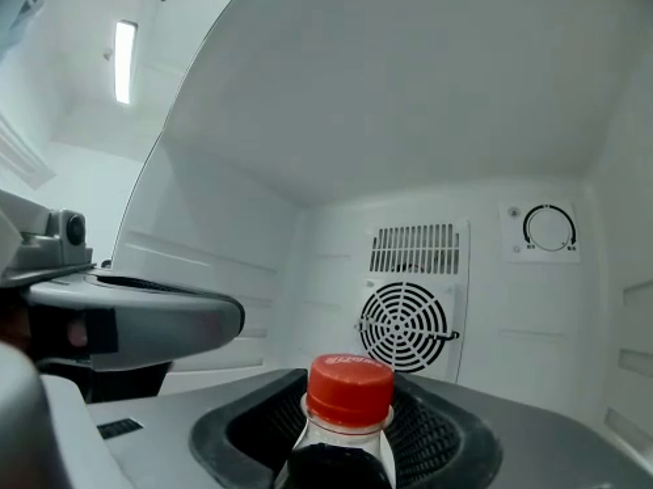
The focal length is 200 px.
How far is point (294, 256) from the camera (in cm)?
28.4
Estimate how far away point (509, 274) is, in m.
0.146
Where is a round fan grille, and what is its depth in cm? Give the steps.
Position in the image: (405, 325)
Edges: (370, 295), (436, 357)
Size in the image = sqrt((436 - 370)**2 + (357 - 295)**2) = 91 px
Actual size ~ 9.0 cm
Distance from the camera = focal length * actual size / size in the image = 200 * 9.0 / 91 = 19.8 cm
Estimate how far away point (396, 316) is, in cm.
19.0
